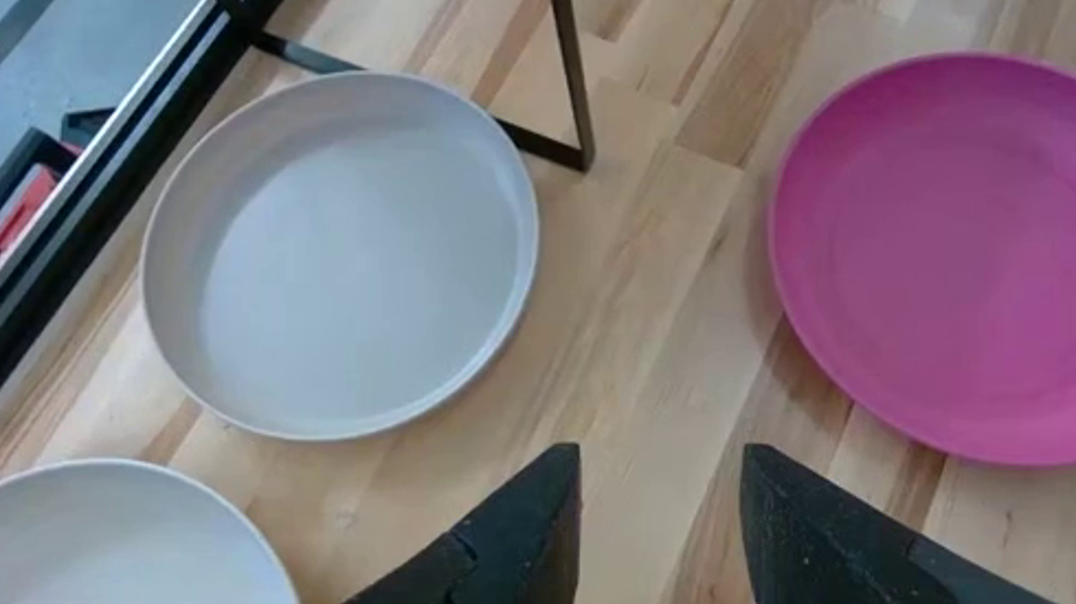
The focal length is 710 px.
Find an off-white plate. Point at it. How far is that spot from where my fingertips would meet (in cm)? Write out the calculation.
Where the fingertips would meet: at (672, 478), depth: about 11.0 cm
Off-white plate: at (341, 247), depth: about 34.9 cm
Ahead = object depth - fingertip depth = 34.9 - 11.0 = 23.9 cm
Right of the fingertips: about -14.0 cm
Down from the fingertips: about -7.1 cm
Total distance = sqrt(ahead^2 + right^2 + down^2) = sqrt(23.9^2 + (-14.0)^2 + (-7.1)^2) = 28.6 cm
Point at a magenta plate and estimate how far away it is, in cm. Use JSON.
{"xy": [1000, 240], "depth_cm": 33.2}
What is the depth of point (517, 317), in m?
0.314
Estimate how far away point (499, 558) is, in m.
0.069
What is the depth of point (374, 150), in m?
0.365
